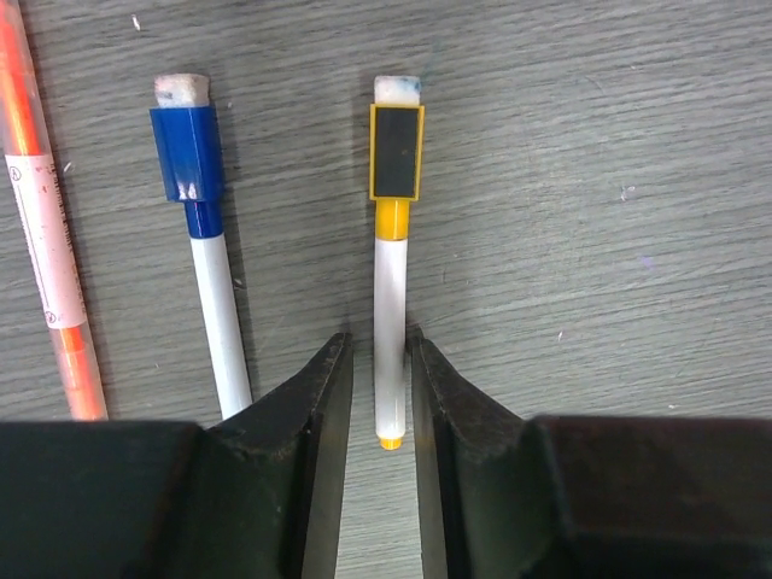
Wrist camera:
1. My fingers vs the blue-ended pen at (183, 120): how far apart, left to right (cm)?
I'd say 5 centimeters left.
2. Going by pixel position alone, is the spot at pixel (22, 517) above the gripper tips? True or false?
False.
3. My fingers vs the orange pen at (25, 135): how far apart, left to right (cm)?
I'd say 9 centimeters left.
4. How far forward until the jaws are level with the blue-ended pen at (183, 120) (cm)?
Still 2 centimeters.
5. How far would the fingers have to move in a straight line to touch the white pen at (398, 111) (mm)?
It's 70 millimeters.
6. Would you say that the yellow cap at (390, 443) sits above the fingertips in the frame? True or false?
False.
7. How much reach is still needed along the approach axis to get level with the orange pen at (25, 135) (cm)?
Around 2 centimeters forward.
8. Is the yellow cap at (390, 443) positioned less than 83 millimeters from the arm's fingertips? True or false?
true
